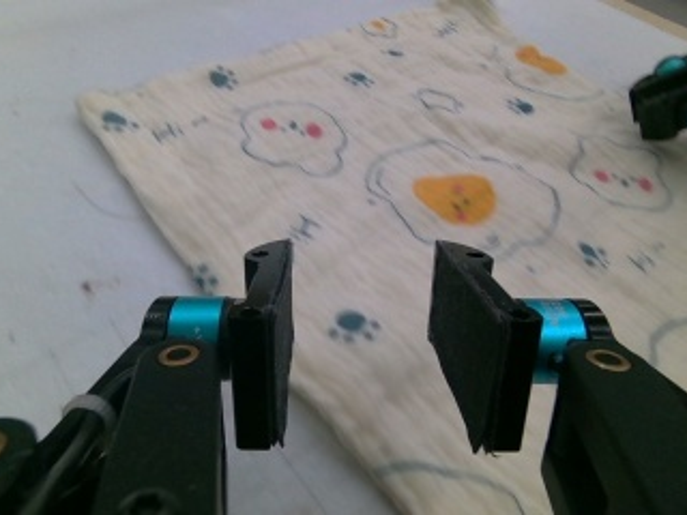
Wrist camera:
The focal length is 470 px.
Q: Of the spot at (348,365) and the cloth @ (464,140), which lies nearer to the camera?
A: The spot at (348,365) is nearer the lens.
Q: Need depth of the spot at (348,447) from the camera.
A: About 5.6 in from the camera.
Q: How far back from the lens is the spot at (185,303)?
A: Roughly 3.1 in from the viewpoint.
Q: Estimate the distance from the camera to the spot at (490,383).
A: It's roughly 3.1 in from the lens.
